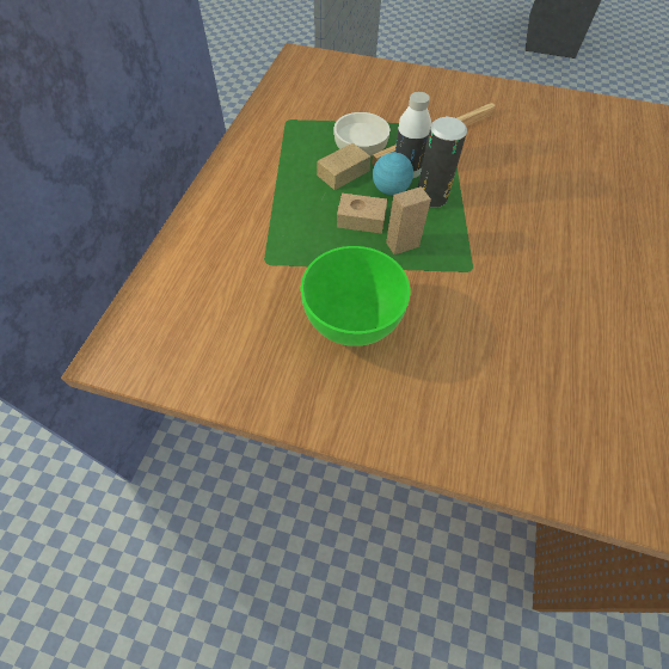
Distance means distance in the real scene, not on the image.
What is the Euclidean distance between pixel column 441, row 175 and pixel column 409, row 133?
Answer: 9.2 cm
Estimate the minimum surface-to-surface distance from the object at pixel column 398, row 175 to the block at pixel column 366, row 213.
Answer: 2.2 cm
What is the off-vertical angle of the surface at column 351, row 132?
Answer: 90°
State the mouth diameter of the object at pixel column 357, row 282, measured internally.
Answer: 13.2 cm
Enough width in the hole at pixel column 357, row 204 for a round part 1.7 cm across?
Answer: yes
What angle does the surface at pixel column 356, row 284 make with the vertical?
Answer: 39°
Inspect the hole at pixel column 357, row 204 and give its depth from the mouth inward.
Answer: 0.8 cm
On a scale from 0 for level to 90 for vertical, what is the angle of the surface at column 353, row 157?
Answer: 1°
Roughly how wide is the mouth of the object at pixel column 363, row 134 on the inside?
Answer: 9.4 cm
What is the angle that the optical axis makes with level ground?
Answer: 58°
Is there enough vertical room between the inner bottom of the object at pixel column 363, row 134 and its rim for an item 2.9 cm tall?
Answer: no
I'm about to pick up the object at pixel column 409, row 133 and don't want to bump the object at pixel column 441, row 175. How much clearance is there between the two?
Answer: 3.0 cm
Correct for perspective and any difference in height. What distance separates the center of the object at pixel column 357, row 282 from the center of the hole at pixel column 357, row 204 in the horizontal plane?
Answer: 19.8 cm
